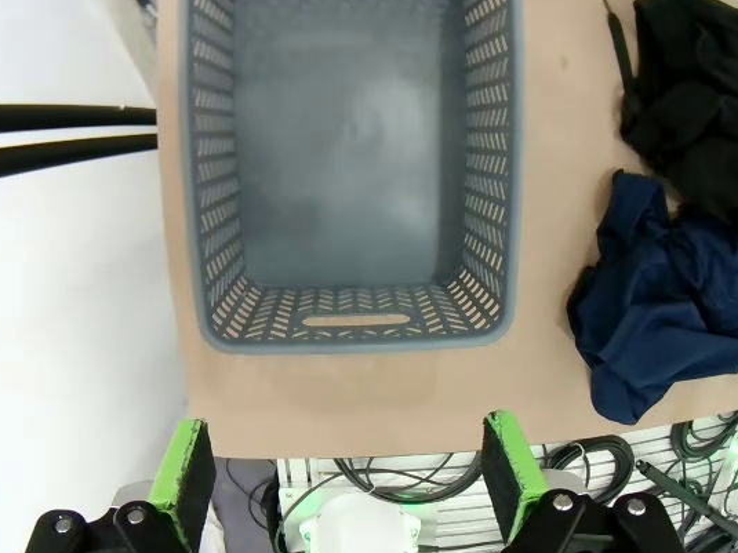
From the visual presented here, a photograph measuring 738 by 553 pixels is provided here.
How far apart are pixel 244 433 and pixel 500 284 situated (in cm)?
31.9

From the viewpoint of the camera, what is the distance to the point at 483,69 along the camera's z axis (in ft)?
1.19

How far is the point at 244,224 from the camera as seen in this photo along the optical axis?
441 millimetres

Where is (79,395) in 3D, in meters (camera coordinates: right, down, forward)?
(-0.440, 0.177, 0.655)

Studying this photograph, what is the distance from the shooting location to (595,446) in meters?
0.70

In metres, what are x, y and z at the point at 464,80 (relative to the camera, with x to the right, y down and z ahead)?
(0.083, -0.173, 0.414)

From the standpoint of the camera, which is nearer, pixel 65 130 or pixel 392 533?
pixel 65 130

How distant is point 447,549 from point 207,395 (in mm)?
510

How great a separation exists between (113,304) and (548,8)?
78.7 centimetres

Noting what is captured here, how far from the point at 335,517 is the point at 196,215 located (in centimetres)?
52.1

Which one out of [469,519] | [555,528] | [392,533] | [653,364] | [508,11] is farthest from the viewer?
[469,519]

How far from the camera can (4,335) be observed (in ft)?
1.65

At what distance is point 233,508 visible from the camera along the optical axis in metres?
1.63

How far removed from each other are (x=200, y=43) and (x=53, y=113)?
18.1 cm

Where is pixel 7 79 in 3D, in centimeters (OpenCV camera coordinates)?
(-61.8, -34.1, 64.7)

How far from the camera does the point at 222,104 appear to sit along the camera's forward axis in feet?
1.23

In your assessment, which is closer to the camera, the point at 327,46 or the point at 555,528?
the point at 555,528

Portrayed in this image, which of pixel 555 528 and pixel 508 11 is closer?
pixel 555 528

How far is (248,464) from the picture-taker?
1.57 metres

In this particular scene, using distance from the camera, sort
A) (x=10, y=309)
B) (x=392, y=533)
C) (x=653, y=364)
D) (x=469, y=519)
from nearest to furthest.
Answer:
(x=653, y=364)
(x=10, y=309)
(x=392, y=533)
(x=469, y=519)

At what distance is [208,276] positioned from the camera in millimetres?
346

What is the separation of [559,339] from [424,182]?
218mm

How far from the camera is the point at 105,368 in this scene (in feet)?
2.44
